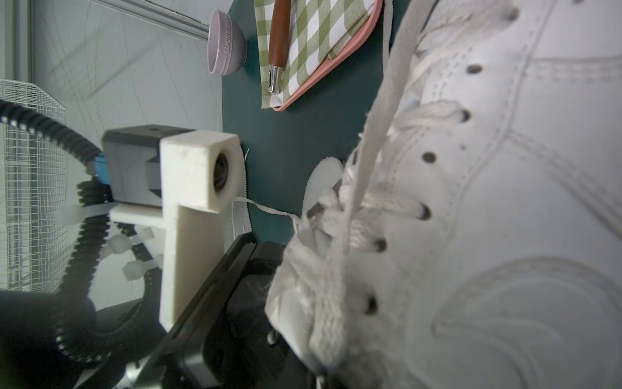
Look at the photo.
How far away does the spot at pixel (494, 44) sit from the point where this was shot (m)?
approximately 0.071 meters
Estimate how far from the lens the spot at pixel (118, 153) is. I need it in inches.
approximately 3.7 inches
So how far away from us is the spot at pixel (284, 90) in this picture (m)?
approximately 0.310 meters
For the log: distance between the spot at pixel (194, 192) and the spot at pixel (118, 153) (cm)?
approximately 3.6 centimeters
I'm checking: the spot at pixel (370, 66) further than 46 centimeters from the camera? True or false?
false
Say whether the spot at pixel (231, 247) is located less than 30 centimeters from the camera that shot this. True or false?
true
